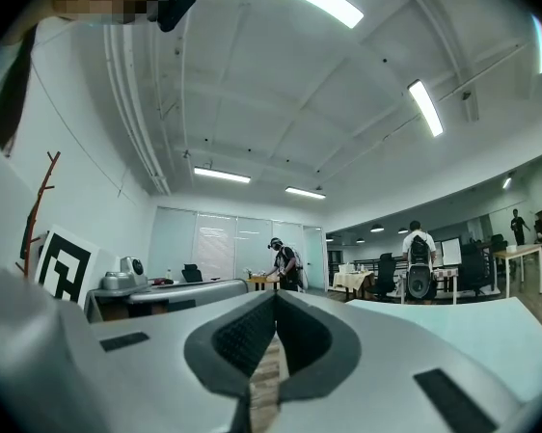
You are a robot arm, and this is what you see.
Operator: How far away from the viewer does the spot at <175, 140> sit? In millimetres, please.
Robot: Approx. 2844 millimetres.
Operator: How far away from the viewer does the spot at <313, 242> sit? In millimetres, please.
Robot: Approx. 5055 millimetres.
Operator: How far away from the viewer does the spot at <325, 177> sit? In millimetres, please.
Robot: Approx. 4494 millimetres.
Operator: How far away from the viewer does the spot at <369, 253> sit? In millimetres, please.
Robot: Approx. 5384 millimetres.
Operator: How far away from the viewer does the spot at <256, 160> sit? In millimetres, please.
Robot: Approx. 3553 millimetres.
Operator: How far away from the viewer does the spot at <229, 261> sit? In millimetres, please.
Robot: Approx. 3643 millimetres.
